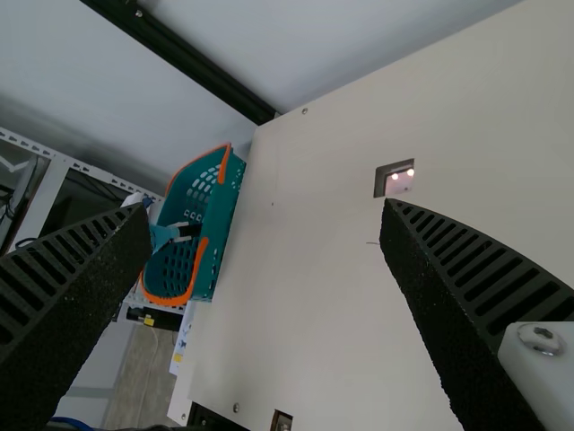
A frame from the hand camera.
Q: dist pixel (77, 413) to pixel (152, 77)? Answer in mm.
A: 2618 mm
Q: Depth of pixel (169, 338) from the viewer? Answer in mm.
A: 2318 mm
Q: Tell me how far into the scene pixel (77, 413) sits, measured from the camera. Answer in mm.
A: 2438 mm
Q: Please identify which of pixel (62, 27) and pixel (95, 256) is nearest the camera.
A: pixel (95, 256)
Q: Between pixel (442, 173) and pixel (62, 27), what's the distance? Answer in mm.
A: 797 mm
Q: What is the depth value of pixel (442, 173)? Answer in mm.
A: 449 mm
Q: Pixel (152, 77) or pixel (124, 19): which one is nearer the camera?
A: pixel (124, 19)
